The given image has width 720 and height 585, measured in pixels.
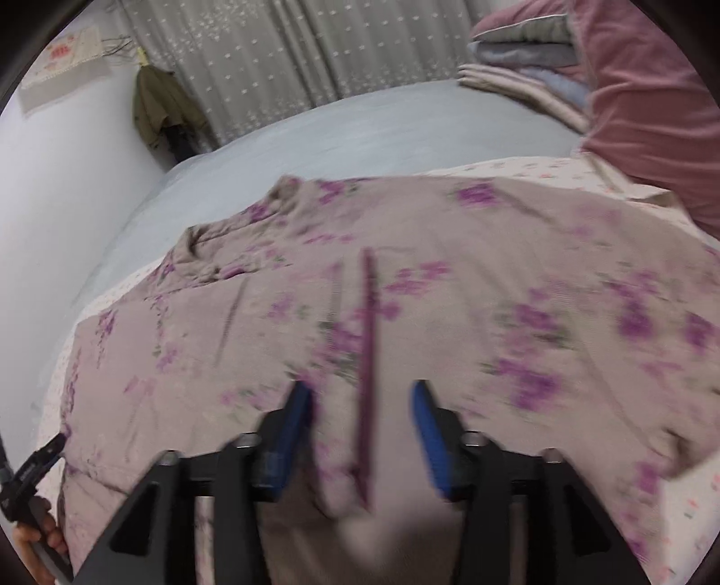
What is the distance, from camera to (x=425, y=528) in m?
0.070

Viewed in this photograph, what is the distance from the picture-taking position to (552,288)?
10.7 centimetres

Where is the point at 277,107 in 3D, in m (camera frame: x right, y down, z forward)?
(-0.592, -1.436, 1.485)

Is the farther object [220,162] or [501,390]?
[220,162]

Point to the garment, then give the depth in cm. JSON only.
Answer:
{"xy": [450, 306], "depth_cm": 12.1}

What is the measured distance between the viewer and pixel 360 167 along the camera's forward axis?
31.6 cm

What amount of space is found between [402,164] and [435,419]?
0.295 metres

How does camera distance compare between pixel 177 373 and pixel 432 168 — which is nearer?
pixel 177 373

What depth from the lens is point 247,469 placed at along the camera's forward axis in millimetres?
61

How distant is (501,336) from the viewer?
0.105 metres

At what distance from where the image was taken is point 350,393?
4.30 inches

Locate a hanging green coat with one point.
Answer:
(162, 108)

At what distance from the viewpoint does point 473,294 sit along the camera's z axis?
12.1 centimetres

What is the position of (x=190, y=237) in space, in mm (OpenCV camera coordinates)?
(-193, -85, 260)

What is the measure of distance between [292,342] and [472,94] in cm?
75.0

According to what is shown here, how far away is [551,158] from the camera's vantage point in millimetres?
228

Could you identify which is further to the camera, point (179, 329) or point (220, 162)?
point (220, 162)

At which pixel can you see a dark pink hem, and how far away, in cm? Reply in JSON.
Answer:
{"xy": [367, 360], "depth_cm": 11.7}

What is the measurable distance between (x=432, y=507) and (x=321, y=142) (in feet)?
1.816

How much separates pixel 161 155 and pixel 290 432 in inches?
92.85
